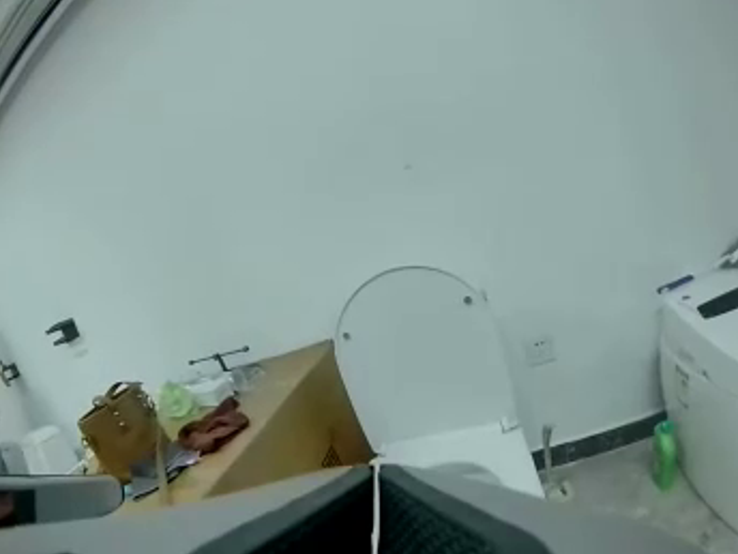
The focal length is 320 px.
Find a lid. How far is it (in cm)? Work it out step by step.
Position in the image: (419, 351)
Opposite edges: (405, 269), (434, 432)
Span in pixels = sqrt((434 - 405)^2 + (432 - 269)^2) = 166 px
Real span: about 37.4 cm
Distance from the camera = focal length * real span / span in pixels = 320 * 37.4 / 166 = 72.1 cm
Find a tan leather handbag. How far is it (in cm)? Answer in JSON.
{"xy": [123, 432], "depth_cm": 52.4}
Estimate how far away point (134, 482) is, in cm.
47.5
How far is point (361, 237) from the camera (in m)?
0.887
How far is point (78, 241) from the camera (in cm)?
111.5
